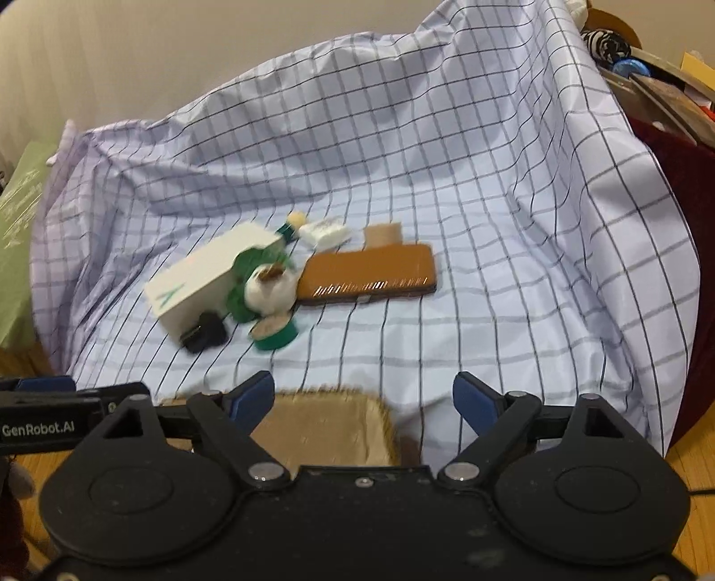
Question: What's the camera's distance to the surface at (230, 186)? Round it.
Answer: 53 cm

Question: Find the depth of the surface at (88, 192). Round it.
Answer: 43 cm

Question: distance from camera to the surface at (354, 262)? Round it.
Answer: 38 cm

